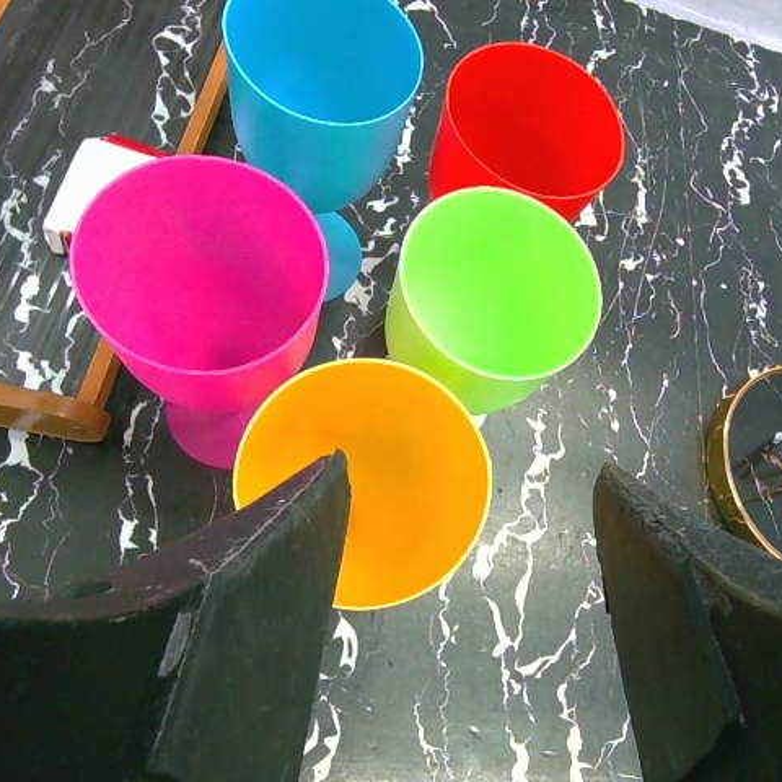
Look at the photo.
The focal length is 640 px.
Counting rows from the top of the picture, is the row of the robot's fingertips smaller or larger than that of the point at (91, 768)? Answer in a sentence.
The row number is smaller for the robot's fingertips.
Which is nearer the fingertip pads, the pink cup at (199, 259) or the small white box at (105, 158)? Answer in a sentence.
Closer one's the pink cup.
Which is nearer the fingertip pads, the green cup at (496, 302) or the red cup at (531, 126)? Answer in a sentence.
Closer one's the green cup.
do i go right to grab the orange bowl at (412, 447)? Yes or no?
no
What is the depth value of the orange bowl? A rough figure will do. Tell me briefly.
0.26 m or so.
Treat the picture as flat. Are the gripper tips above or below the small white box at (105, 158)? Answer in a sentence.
The gripper tips appear below the small white box at (105, 158) in the picture.
